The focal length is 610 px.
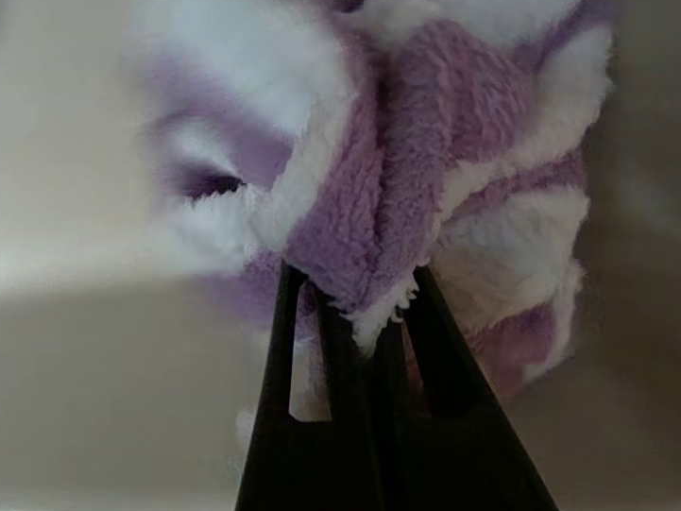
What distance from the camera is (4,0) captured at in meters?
0.26

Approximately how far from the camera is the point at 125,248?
296mm

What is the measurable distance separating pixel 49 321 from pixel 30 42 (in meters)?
0.13

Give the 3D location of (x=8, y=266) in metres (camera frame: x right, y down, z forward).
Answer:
(-0.183, 0.006, 0.325)

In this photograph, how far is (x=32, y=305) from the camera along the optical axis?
309mm

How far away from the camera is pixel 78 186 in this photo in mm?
291

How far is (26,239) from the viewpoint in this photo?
12.38 inches

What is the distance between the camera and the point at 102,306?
291 millimetres

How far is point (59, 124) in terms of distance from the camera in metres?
0.28

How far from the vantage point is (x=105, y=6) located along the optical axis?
246 millimetres

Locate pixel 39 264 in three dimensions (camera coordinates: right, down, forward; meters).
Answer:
(-0.162, 0.005, 0.318)

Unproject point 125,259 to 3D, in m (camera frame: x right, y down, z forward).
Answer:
(-0.107, 0.002, 0.297)

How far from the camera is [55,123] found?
0.919ft
